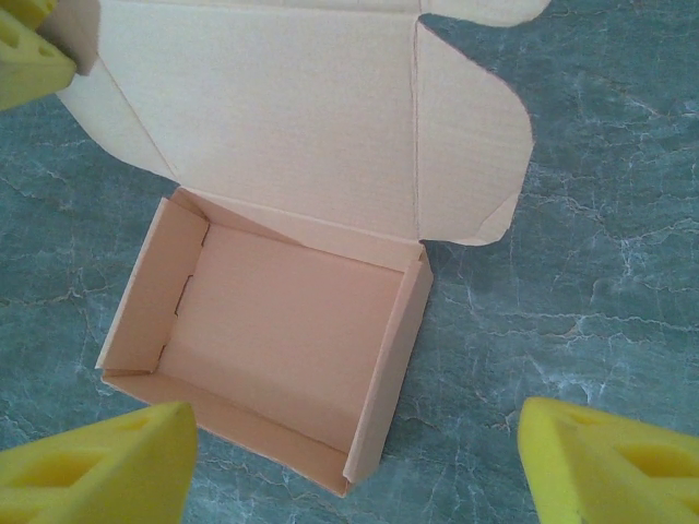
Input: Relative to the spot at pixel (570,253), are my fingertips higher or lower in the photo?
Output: lower
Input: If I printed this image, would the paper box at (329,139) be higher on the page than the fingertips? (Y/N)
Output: Y
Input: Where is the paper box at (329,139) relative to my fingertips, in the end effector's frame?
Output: 0.009 meters to the left / 0.044 meters up / 0.089 meters forward
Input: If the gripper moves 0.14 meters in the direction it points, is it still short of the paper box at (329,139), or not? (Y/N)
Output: N
